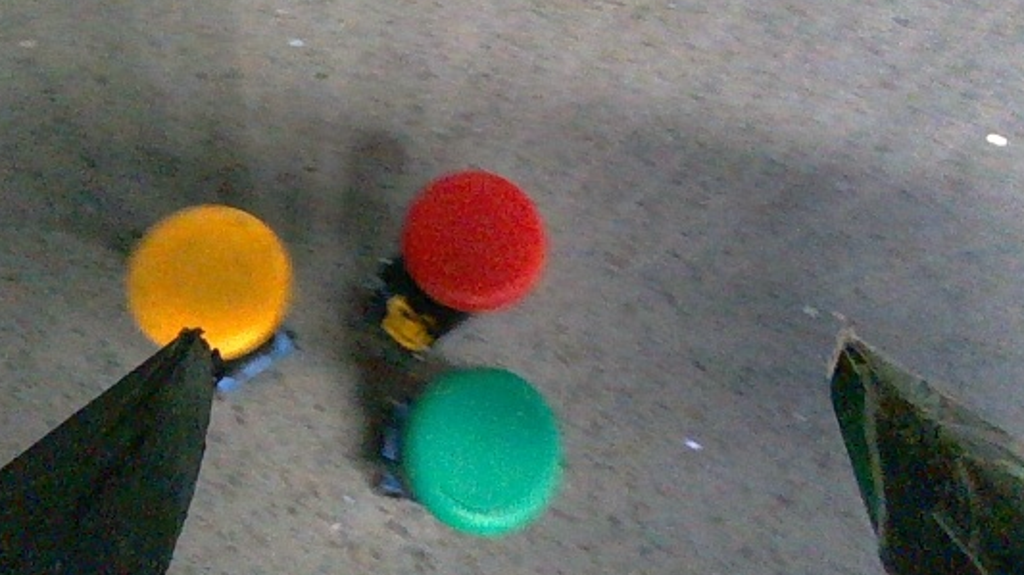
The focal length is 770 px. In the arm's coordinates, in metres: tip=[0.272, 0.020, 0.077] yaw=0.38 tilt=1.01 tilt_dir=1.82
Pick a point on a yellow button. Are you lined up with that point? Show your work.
Yellow button: pixel (210, 270)
Going straight down, the gripper lands at: (404, 450)
Offset right in the picture ≈ -0.047 m
Offset up in the picture ≈ 0.038 m
Picture right, in the arm's axes = (cos(yaw), sin(yaw)) = (cos(0.38), sin(0.38)) = (0.929, 0.371)
Picture up, in the arm's axes = (-sin(yaw), cos(yaw)) = (-0.371, 0.929)
Move = offset right × picture right + offset up × picture up = -0.047 × (0.929, 0.371) + 0.038 × (-0.371, 0.929) = (-0.058, 0.018) m
New position = tip + move = (0.272, 0.020) + (-0.058, 0.018) = (0.214, 0.038) m
Length of the move = √((-0.058)² + 0.018²) = 0.061 m
Lined up (within 0.02 m)? 0.061 ≥ 0.02, so no
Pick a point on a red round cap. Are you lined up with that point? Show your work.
Red round cap: pixel (475, 235)
Going straight down, the gripper lands at: (404, 450)
Offset right in the picture ≈ 0.014 m
Offset up in the picture ≈ 0.051 m
Picture right, in the arm's axes = (cos(yaw), sin(yaw)) = (cos(0.38), sin(0.38)) = (0.929, 0.371)
Picture up, in the arm's axes = (-sin(yaw), cos(yaw)) = (-0.371, 0.929)
Move = offset right × picture right + offset up × picture up = 0.014 × (0.929, 0.371) + 0.051 × (-0.371, 0.929) = (-0.006, 0.053) m
New position = tip + move = (0.272, 0.020) + (-0.006, 0.053) = (0.266, 0.073) m
Length of the move = √((-0.006)² + 0.053²) = 0.053 m
Lined up (within 0.02 m)? 0.053 ≥ 0.02, so no
